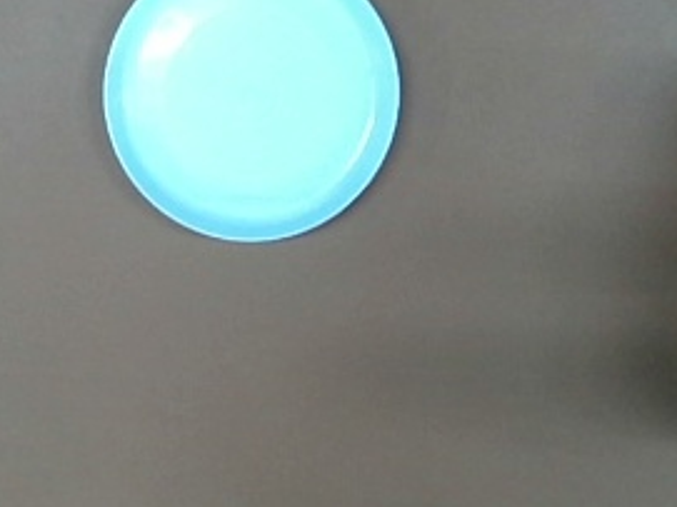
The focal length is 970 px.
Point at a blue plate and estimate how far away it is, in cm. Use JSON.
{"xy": [253, 73], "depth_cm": 61.8}
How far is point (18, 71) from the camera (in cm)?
63.1
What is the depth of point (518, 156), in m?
0.62
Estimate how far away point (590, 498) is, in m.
0.65
